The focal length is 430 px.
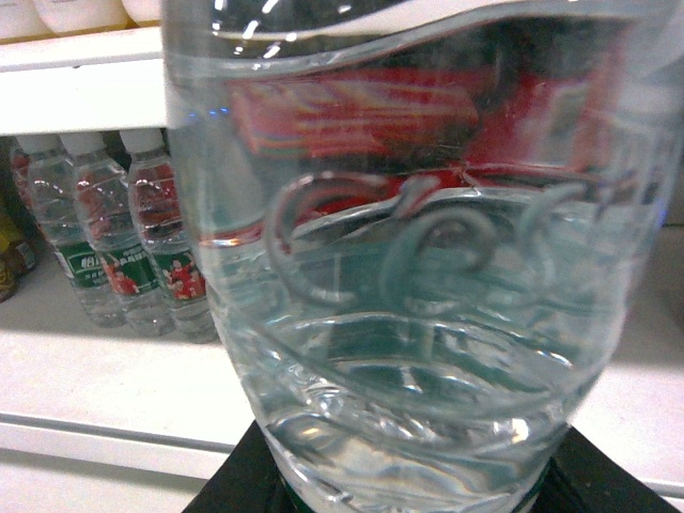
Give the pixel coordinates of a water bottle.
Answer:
[417, 268]

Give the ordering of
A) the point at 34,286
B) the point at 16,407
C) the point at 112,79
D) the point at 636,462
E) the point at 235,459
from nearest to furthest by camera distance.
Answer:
the point at 235,459, the point at 112,79, the point at 636,462, the point at 16,407, the point at 34,286

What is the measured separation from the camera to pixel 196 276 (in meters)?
0.41

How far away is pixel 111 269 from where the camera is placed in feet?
1.39

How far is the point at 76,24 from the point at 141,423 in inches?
13.49

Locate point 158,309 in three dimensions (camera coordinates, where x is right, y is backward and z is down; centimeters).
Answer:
(-20.6, -45.7, 4.5)

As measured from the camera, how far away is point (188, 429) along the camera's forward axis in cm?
37.3

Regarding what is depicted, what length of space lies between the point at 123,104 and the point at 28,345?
1.378 feet

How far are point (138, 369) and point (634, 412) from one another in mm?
455

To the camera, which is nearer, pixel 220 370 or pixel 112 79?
pixel 112 79

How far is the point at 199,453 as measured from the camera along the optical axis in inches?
14.17

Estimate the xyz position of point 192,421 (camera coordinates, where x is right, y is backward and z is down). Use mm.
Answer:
(-141, -379, 137)

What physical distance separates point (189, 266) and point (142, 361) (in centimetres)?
12.7

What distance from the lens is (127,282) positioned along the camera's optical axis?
0.43m

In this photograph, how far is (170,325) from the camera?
474 mm

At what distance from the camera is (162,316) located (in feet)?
1.52

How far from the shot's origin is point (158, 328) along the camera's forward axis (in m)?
0.47

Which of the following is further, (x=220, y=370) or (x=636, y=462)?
(x=220, y=370)
